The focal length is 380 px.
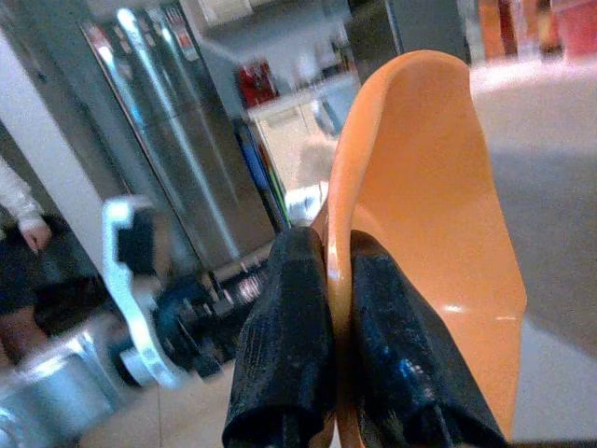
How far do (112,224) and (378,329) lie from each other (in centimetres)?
18.3

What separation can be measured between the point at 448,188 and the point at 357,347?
0.121 metres

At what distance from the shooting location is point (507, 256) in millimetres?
175

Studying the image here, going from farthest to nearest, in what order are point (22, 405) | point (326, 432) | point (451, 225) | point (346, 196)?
point (22, 405) → point (451, 225) → point (346, 196) → point (326, 432)

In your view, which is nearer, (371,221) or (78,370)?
(371,221)

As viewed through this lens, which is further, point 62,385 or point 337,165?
point 62,385

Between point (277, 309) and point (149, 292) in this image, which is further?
point (149, 292)

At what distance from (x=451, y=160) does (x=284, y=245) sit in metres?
0.111

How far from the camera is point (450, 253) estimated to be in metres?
0.174

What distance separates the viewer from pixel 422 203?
0.166 metres

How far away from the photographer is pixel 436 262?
0.173 metres

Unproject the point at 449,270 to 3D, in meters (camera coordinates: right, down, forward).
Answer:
(0.070, 0.023, 0.174)

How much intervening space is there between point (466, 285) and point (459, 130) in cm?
7.2

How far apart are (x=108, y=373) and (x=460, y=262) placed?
20.9 centimetres

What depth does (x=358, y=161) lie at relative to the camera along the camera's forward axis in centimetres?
8.5

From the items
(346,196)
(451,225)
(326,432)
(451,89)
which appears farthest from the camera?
(451,225)

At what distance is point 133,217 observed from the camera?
204 mm

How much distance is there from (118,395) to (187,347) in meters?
0.065

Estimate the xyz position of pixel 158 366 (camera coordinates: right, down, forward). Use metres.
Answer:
(-0.079, 0.082, 0.212)

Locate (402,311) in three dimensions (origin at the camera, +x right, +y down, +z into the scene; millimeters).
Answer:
(17, 15, 63)

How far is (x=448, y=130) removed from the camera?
149 mm

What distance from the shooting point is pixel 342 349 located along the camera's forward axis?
0.069 metres

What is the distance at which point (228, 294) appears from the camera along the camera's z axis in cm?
21.1
